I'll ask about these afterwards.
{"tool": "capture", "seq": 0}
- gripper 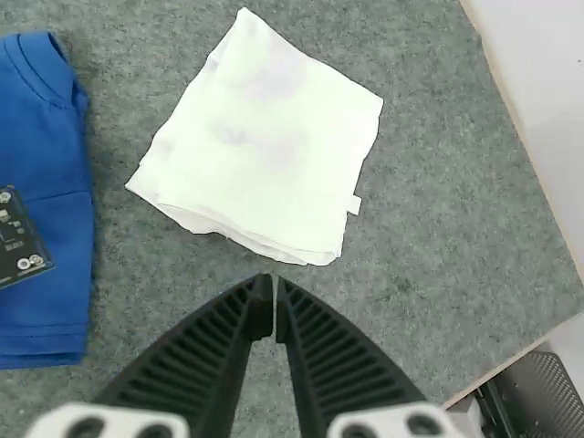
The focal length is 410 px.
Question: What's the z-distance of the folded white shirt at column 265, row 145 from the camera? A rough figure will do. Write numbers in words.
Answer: thirty-one centimetres

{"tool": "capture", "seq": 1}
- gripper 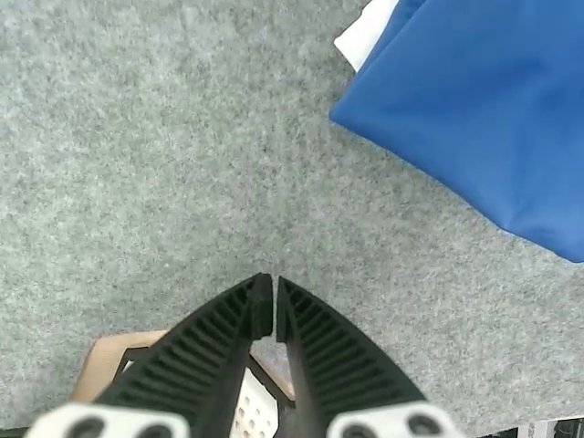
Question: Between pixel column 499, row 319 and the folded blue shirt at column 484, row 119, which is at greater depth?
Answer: pixel column 499, row 319

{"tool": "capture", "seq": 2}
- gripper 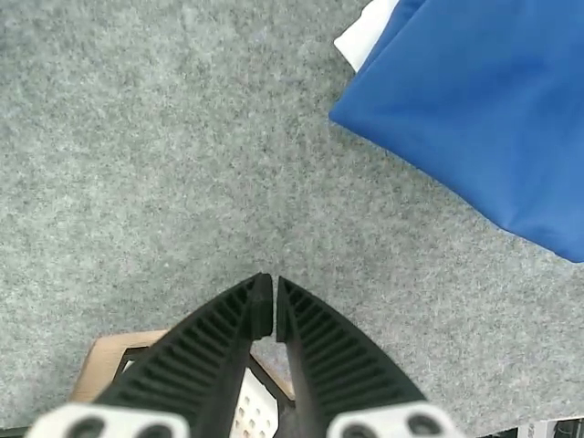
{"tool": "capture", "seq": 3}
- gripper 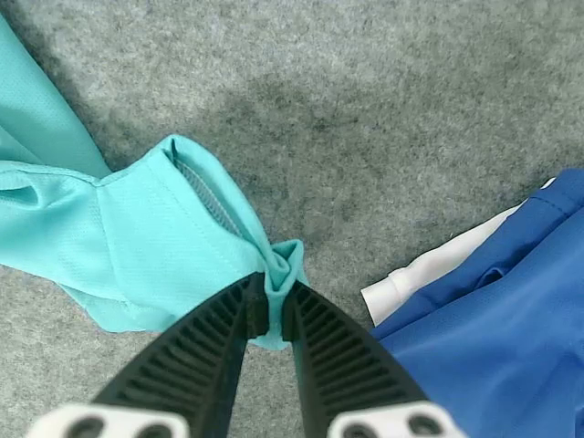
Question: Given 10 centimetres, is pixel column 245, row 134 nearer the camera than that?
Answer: no

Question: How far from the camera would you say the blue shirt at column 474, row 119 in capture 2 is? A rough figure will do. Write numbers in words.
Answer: nineteen centimetres

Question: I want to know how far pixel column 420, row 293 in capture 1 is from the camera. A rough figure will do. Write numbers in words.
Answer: twenty-five centimetres

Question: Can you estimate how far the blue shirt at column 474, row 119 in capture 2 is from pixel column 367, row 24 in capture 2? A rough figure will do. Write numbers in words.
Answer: seven centimetres

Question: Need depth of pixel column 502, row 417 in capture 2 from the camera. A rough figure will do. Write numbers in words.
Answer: twenty-eight centimetres

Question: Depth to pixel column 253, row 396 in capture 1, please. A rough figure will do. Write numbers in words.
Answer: twenty-five centimetres

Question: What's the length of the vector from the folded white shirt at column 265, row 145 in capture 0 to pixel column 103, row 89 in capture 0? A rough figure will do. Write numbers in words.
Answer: twelve centimetres

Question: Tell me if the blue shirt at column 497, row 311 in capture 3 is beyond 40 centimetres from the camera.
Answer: no

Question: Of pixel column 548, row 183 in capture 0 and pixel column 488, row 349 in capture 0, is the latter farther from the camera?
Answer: no

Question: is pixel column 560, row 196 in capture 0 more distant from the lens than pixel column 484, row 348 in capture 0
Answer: yes

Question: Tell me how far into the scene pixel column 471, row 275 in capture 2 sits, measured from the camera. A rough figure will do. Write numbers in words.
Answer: twenty-five centimetres

